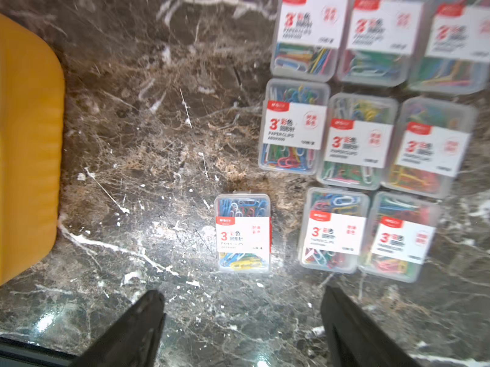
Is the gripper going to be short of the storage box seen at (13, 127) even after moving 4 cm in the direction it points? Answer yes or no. Yes
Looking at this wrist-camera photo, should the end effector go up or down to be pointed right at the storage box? up
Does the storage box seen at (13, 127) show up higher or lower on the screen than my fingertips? Higher
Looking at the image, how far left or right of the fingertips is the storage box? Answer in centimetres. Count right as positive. -17.5
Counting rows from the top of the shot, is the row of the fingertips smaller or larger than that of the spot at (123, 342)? Smaller
